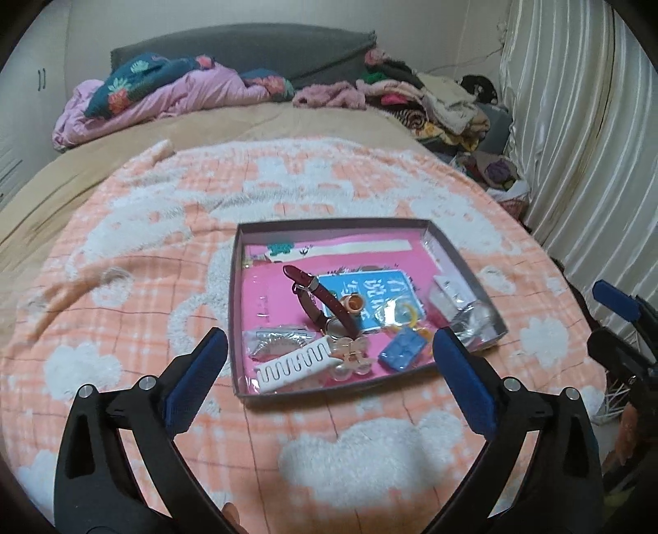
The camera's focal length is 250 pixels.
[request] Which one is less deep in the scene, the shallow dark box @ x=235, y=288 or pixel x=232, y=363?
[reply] Looking at the shallow dark box @ x=235, y=288 and pixel x=232, y=363, the camera sits closer to pixel x=232, y=363.
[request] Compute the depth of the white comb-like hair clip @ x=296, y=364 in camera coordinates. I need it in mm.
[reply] Looking through the camera, the white comb-like hair clip @ x=296, y=364 is about 195 mm away.
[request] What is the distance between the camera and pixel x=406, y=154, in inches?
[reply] From the viewpoint of this photo, pixel x=406, y=154 is 28.8 in away.
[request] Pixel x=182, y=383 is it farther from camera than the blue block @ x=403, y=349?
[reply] No
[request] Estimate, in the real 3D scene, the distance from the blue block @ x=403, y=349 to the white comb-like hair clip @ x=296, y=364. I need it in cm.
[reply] The actual distance between the blue block @ x=403, y=349 and the white comb-like hair clip @ x=296, y=364 is close to 10.3 cm.
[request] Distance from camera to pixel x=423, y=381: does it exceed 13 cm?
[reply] Yes
